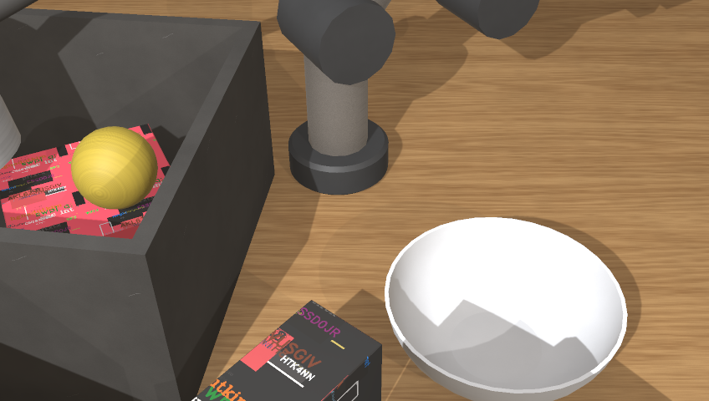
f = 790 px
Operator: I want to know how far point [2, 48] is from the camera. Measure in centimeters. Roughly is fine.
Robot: 74 centimetres.
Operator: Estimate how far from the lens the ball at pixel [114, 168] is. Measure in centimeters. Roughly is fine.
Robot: 61 centimetres.
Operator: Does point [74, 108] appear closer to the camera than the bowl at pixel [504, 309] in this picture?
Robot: No.
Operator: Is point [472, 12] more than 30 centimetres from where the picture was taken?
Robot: Yes.
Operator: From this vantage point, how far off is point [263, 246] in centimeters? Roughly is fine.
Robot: 72 centimetres.
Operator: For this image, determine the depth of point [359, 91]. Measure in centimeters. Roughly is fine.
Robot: 74 centimetres.
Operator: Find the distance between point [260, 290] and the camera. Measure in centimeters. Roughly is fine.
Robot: 68 centimetres.
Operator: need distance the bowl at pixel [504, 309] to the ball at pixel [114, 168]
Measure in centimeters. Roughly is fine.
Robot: 33 centimetres.
